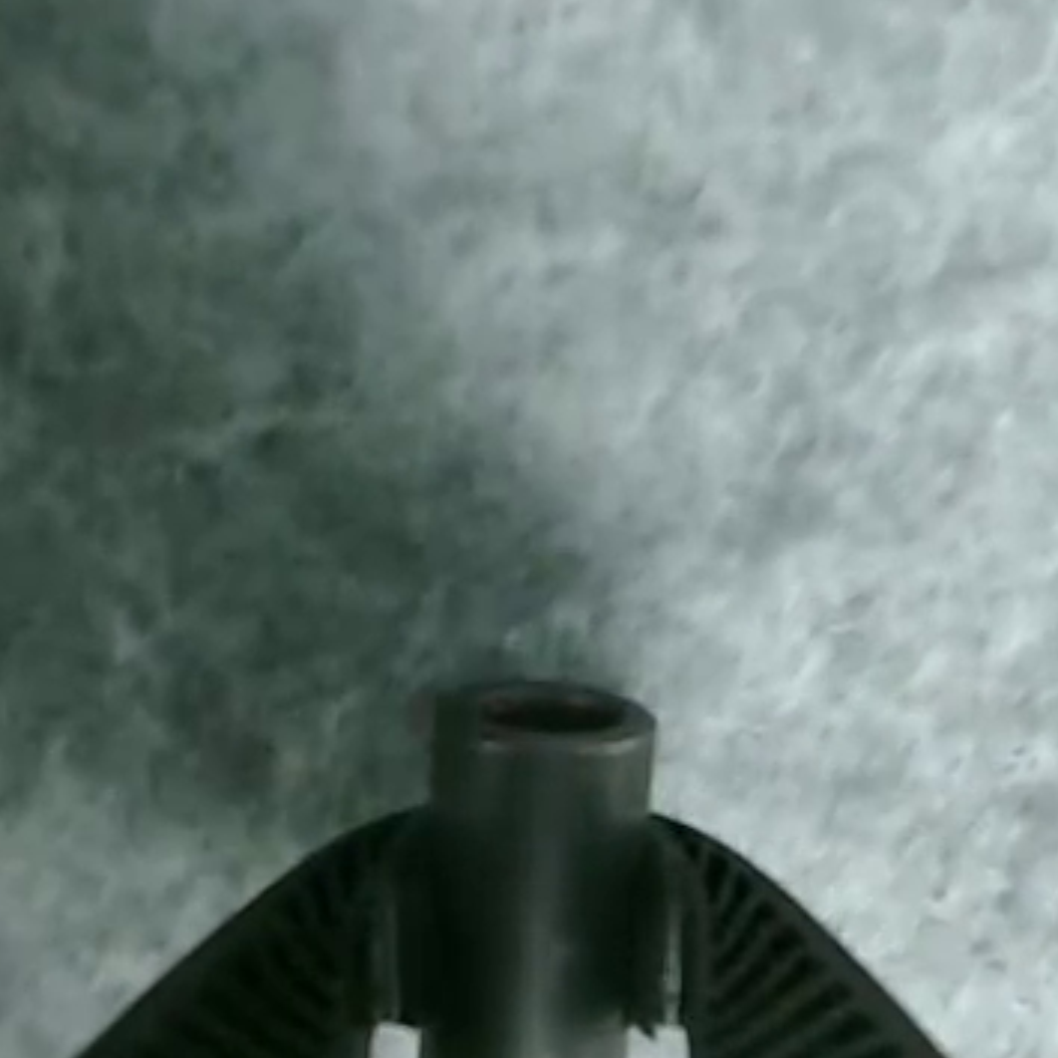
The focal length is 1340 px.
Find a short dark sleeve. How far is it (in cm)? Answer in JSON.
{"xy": [542, 778], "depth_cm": 10.4}
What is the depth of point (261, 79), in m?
0.121
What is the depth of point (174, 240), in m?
0.121
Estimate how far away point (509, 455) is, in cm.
12.8
